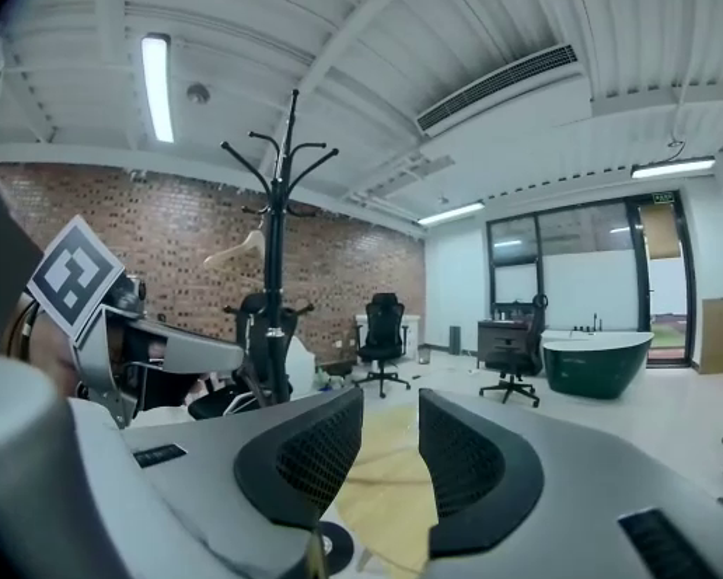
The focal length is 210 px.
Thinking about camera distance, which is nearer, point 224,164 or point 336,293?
point 224,164

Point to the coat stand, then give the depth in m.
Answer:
[275, 262], 0.843 m

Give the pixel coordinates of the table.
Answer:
(383,487)

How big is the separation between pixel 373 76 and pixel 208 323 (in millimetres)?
4233

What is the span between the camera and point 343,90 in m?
2.115

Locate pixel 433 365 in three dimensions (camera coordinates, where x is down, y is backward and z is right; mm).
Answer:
(1883, -4966, 1737)

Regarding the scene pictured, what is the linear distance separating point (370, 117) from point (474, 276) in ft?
15.911

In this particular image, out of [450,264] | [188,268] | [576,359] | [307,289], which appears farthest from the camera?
[450,264]

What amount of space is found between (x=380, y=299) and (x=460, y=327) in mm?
3185

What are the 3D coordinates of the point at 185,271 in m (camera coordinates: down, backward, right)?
(-0.251, -2.978, -2.821)

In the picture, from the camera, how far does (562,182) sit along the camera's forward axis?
3.337 m

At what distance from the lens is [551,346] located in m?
2.727

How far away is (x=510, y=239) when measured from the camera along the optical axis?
4.977 meters

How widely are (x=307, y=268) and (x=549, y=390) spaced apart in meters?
5.053

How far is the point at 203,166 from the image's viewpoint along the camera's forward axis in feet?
10.169

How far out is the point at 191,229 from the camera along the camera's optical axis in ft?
9.924

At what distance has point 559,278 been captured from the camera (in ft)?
13.013

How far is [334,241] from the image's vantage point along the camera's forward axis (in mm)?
4749

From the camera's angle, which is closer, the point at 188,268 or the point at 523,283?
the point at 188,268
